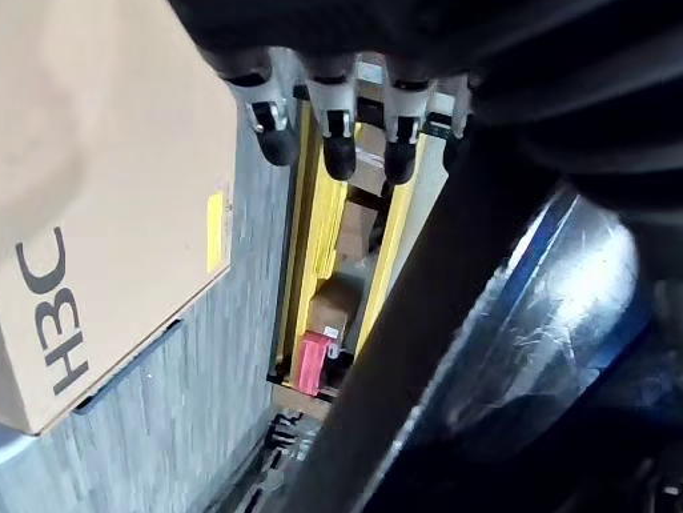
Operator: Need the farther of pixel <665, 251> and pixel <0, 36> from the camera. Answer in a sentence.
Robot: Of pixel <665, 251> and pixel <0, 36>, the more distant from the viewpoint is pixel <0, 36>.
Operator: Say the depth of pixel <163, 293>. Round it. Answer in a sentence.
Robot: From the lens, pixel <163, 293> is about 0.47 m away.
Operator: Which has more distance from the camera: pixel <459, 333> or pixel <16, 4>? Answer in a sentence.
Robot: Looking at pixel <16, 4> and pixel <459, 333>, the one further back is pixel <16, 4>.
Operator: Let me check the distance from pixel <569, 408> to pixel <16, 4>. Round it. Answer in a sentence.
Robot: Measured in 3D, the distance from pixel <569, 408> to pixel <16, 4> is 0.38 m.
Operator: How far is pixel <569, 408> from me, looking through this camera? Round it. Answer in a sentence.
Robot: Seen from the camera, pixel <569, 408> lies at a depth of 0.21 m.
Operator: Estimate the real-world distance between pixel <0, 36> and pixel <69, 239>. Round it. Answer in a sentence.
Robot: The estimated distance from pixel <69, 239> to pixel <0, 36> is 0.14 m.
Operator: In this image, is pixel <69, 239> over 0.5 m away from the camera? Answer yes or no.
Robot: No
